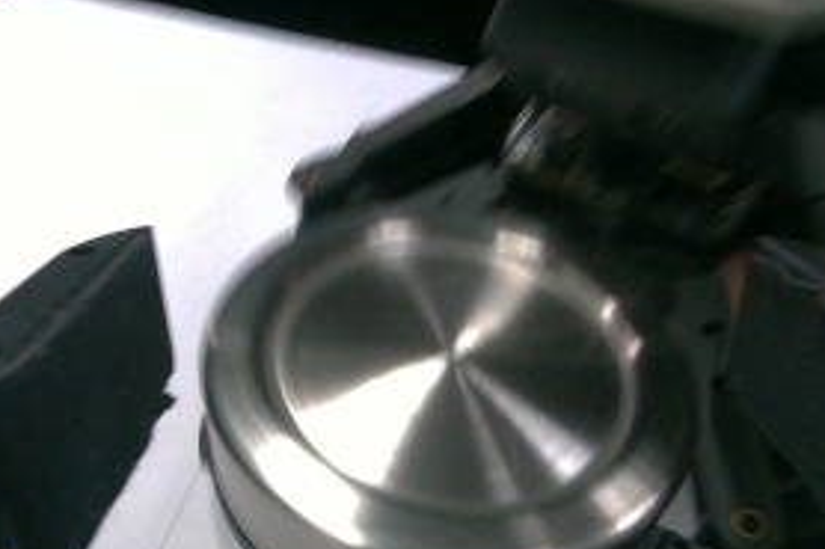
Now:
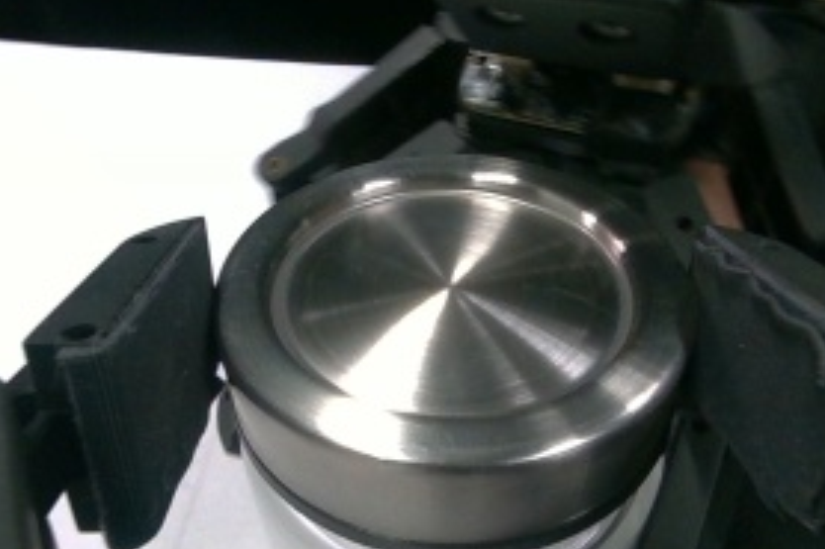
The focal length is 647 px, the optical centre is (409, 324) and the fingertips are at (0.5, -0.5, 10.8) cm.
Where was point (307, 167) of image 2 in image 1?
[339, 188]
